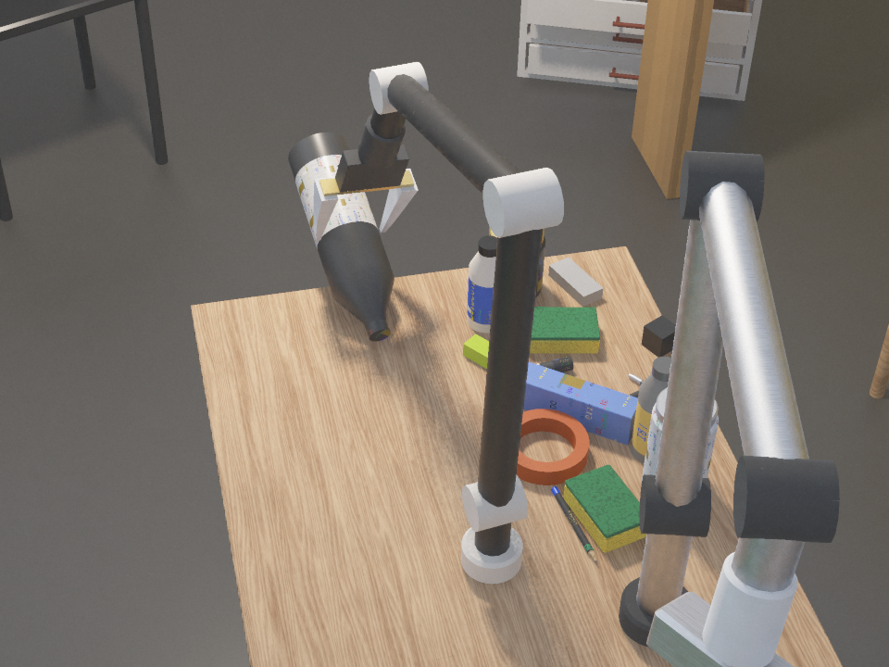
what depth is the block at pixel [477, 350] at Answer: 199cm
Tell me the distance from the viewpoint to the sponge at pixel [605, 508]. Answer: 177cm
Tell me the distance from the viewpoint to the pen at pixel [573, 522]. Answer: 179cm
